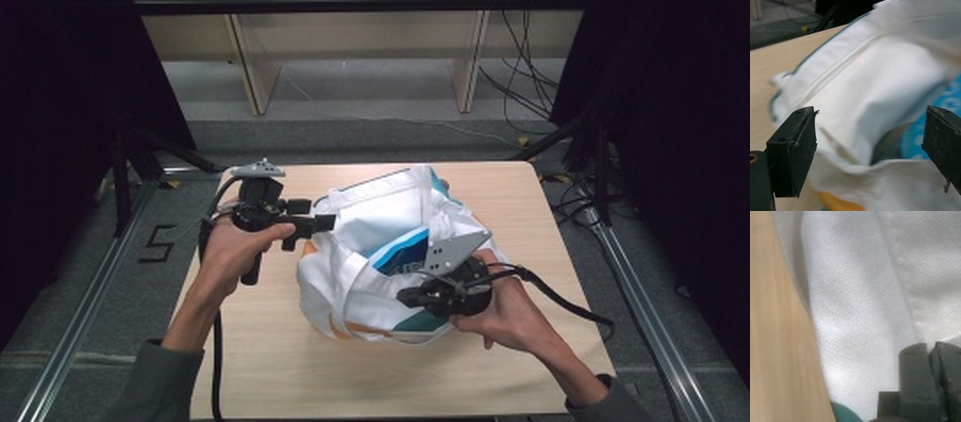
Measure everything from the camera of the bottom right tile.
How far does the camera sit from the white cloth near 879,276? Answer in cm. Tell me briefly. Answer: The white cloth near 879,276 sits 15.6 cm from the camera.
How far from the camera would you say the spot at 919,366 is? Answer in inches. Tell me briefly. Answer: From the viewpoint of this photo, the spot at 919,366 is 3.6 in away.
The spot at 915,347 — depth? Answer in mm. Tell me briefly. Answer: The distance between the lens and the spot at 915,347 is 114 mm.
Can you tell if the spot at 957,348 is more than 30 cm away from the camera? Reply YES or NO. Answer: NO
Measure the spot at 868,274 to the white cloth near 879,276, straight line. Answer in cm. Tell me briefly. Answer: The distance from the spot at 868,274 to the white cloth near 879,276 is 0.5 cm.
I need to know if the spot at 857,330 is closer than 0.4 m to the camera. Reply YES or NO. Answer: YES
